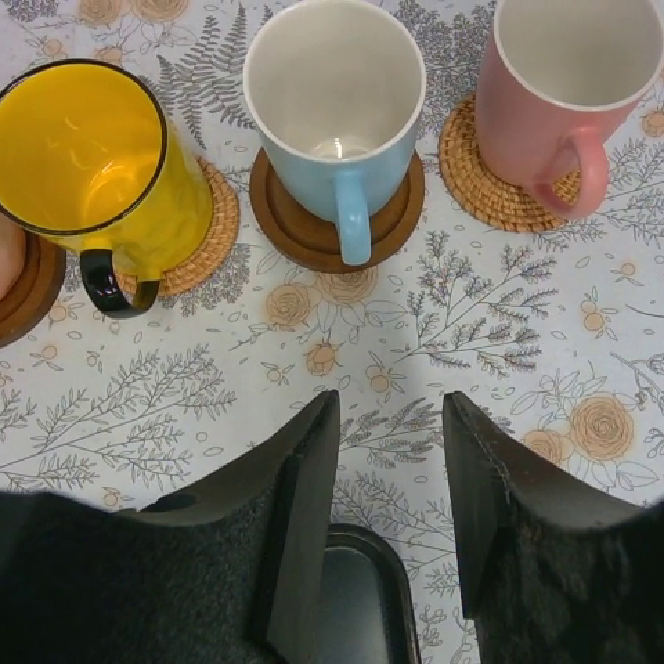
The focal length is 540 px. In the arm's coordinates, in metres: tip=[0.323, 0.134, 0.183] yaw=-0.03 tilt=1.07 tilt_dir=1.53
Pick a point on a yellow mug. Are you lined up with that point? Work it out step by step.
Yellow mug: pixel (78, 152)
Going straight down, the gripper lands at: (390, 428)
Offset right in the image ~ -0.174 m
Offset up in the image ~ 0.151 m
Image right, in the arm's axes = (cos(yaw), sin(yaw)) = (cos(-0.03), sin(-0.03)) = (1.000, -0.030)
Image up, in the arm's axes = (-sin(yaw), cos(yaw)) = (0.030, 1.000)
Move = offset right * image right + offset up * image up = -0.174 * (1.000, -0.030) + 0.151 * (0.030, 1.000) = (-0.169, 0.156) m
Target = tip + move = (0.323, 0.134) + (-0.169, 0.156) = (0.154, 0.290) m
Distance to move = sqrt((-0.169)**2 + 0.156**2) = 0.230 m
Lined up (within 0.02 m)? 0.230 >= 0.02, so no
